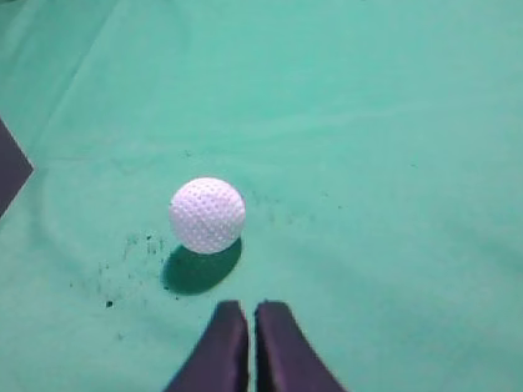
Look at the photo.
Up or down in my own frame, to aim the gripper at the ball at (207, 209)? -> Down
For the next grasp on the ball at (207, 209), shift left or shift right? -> Left
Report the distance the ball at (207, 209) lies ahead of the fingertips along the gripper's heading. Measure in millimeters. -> Around 164mm
